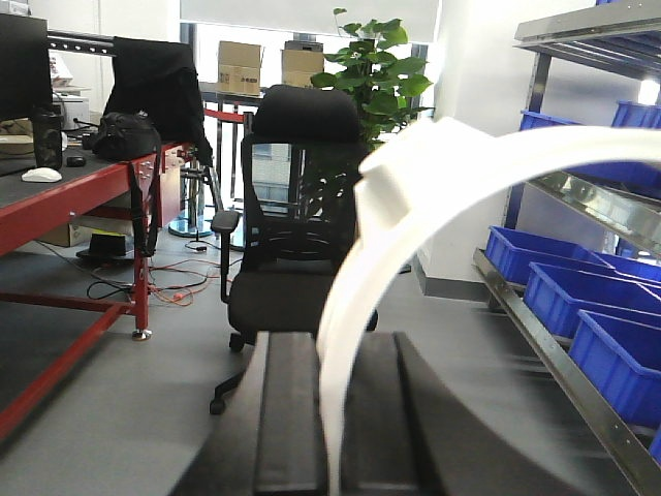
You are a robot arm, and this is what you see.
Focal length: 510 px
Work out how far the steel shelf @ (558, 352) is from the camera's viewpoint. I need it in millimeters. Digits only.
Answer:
1641
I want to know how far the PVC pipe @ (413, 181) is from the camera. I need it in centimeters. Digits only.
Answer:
9.7
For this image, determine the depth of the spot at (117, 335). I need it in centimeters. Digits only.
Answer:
214.5
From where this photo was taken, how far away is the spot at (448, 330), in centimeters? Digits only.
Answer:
243.1
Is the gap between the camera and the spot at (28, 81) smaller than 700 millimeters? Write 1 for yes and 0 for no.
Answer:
0
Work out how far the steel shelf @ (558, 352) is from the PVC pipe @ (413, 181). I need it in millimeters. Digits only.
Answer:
1745
